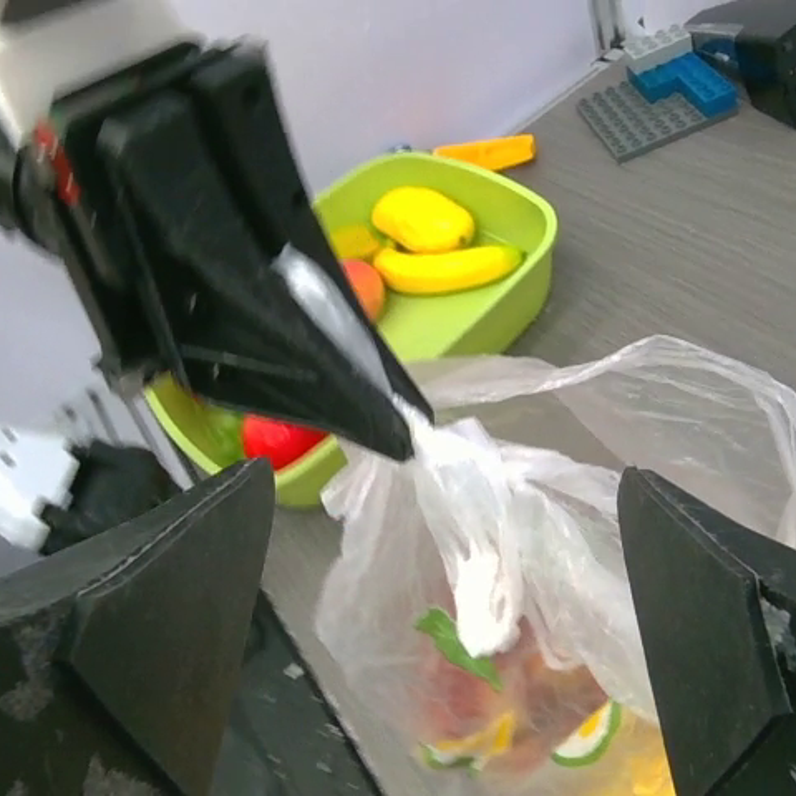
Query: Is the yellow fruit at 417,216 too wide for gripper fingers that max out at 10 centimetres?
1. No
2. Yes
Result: 1
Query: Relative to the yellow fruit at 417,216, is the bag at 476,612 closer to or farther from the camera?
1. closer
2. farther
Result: 1
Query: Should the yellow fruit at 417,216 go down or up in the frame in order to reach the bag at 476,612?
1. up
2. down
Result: 2
